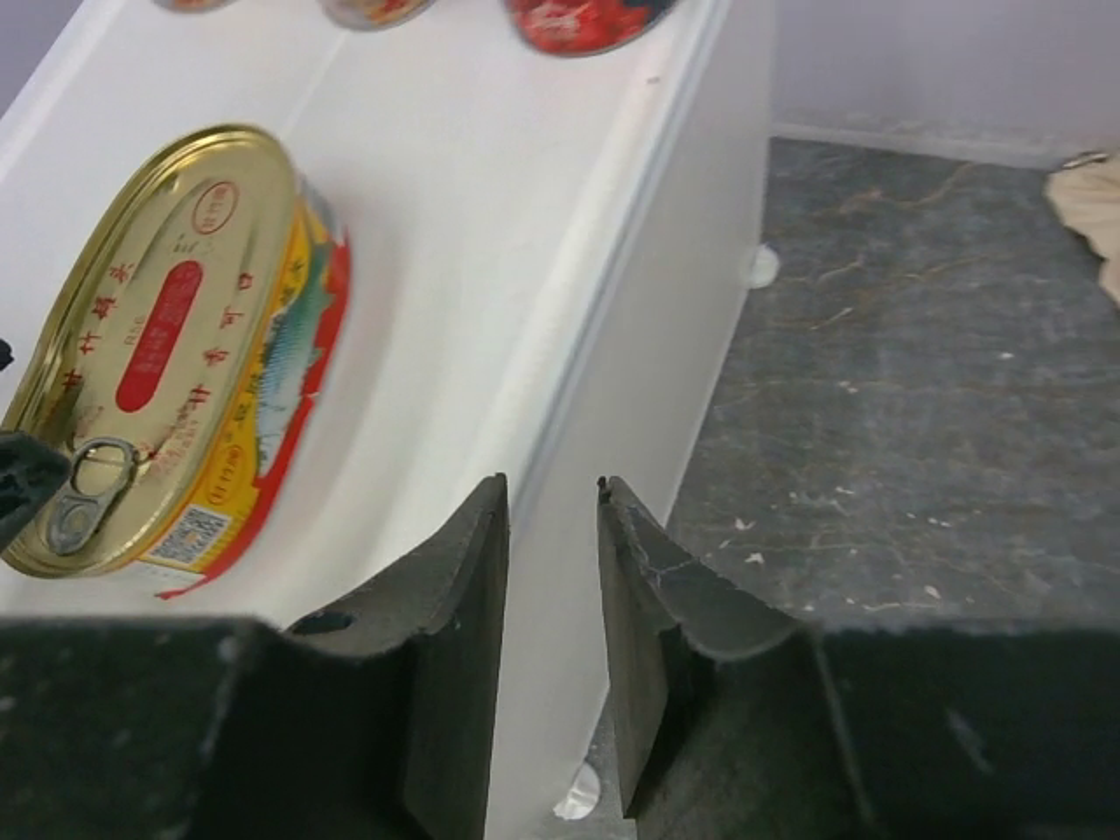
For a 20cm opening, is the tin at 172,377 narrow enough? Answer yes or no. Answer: yes
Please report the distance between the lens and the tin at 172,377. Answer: approx. 19.4cm
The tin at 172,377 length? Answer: approx. 13.8cm
